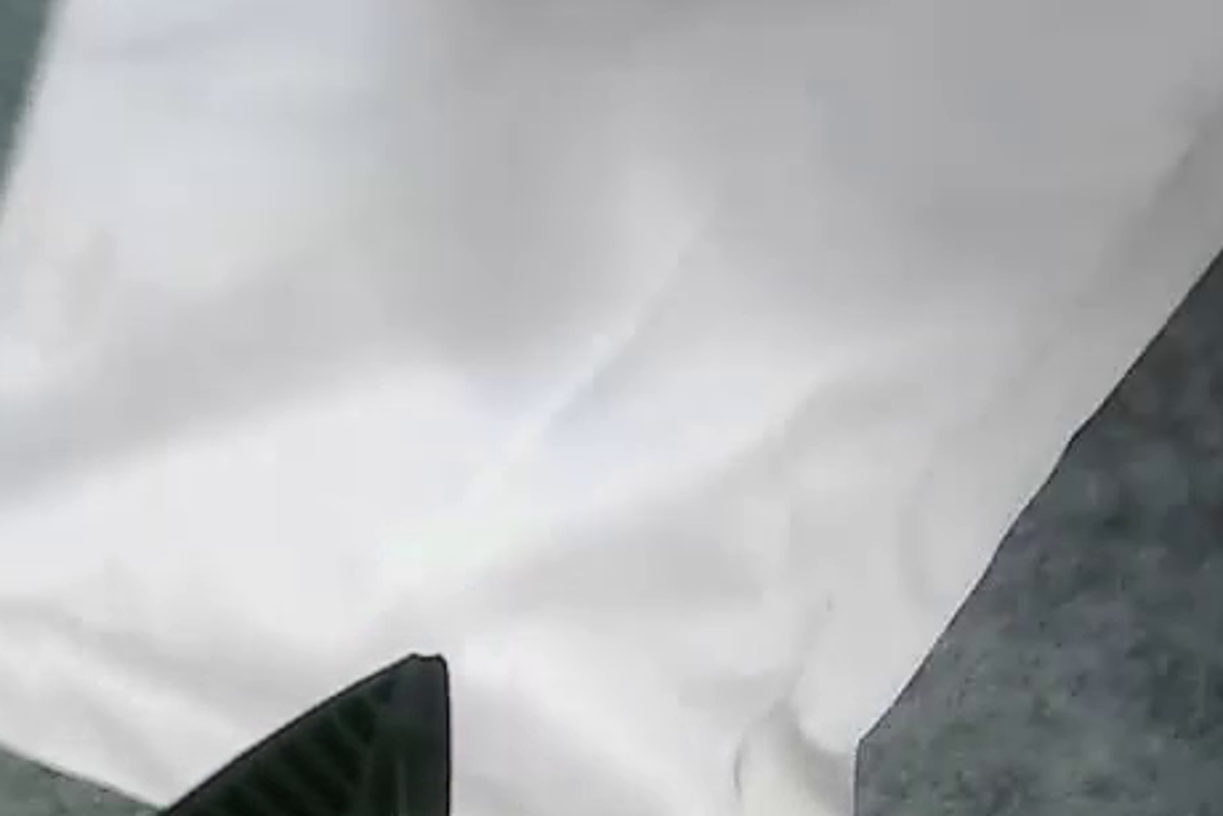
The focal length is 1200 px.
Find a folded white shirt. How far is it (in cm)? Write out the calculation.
Position in the image: (564, 373)
Endpoints: (31, 100), (1037, 490)
Span in pixels = √((1037 − 31)² + (490 − 100)²) = 1079 px
Real span ≈ 16.4 cm
Depth = focal length × real span ÷ span in pixels = 1200 × 16.4 ÷ 1079 = 18.2 cm
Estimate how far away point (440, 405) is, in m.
0.191
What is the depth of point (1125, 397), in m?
0.175
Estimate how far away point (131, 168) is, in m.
0.186
